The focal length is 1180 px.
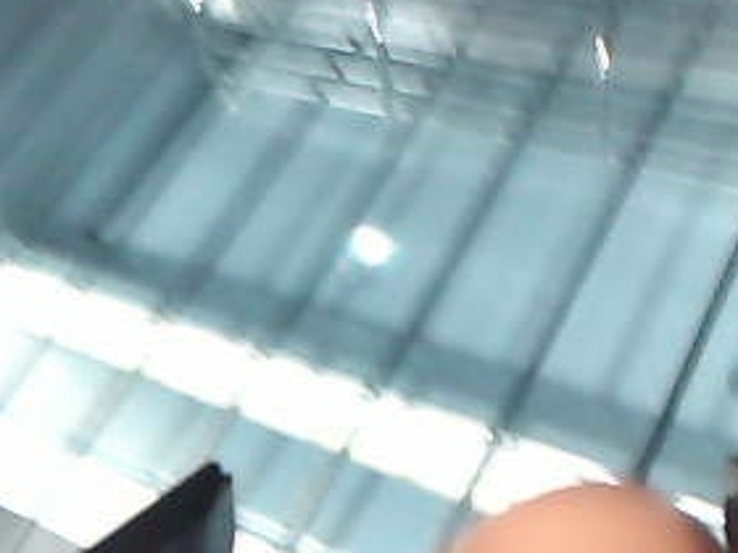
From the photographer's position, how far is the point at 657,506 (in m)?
0.127

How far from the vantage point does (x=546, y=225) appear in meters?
0.285

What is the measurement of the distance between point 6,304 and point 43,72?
67 mm

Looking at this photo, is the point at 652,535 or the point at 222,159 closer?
the point at 652,535

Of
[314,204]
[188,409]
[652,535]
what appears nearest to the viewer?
[652,535]

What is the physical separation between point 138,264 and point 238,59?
71 millimetres

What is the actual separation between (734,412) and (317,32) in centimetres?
16.5

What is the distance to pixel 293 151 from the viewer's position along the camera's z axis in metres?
0.330

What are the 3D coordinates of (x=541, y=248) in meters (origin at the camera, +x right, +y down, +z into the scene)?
(0.041, -0.007, 0.282)

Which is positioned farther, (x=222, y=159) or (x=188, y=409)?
(x=222, y=159)

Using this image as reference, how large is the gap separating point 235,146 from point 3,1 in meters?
0.073

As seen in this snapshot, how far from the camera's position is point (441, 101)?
0.318 meters

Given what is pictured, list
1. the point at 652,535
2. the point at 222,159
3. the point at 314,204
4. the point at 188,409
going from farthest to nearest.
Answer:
the point at 222,159 > the point at 314,204 > the point at 188,409 > the point at 652,535

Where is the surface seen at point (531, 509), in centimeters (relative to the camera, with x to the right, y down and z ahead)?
(1.8, 2.5, 12.9)

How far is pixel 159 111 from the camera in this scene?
340 mm

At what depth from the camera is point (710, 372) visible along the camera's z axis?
0.249 metres

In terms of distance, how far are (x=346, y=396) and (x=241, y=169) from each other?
0.345 ft

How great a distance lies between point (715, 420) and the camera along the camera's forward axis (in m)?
0.243

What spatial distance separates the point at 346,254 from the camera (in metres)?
0.303

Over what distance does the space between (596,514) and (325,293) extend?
178 millimetres

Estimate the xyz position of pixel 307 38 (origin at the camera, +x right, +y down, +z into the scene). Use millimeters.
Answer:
(-18, -69, 341)

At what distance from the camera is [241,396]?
0.257 metres
